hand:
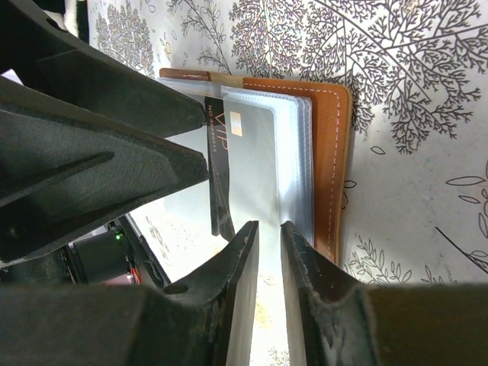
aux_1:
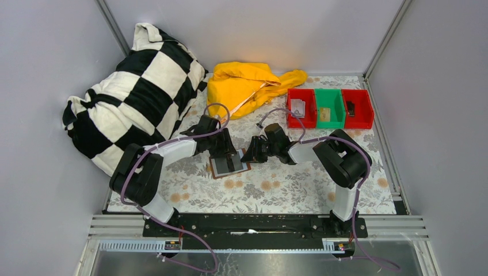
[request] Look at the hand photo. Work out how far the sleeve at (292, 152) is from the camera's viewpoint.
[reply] 131 mm, roughly.
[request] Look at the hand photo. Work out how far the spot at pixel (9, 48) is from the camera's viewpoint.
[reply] Approximately 154 mm.
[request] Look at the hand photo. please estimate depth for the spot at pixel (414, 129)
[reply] I'd estimate 99 mm.
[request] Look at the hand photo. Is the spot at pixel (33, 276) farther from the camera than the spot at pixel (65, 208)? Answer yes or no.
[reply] Yes.
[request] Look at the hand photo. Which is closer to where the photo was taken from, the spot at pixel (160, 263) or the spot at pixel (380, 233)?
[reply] It's the spot at pixel (380, 233).
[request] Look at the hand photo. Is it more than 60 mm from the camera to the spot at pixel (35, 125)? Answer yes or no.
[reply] Yes.
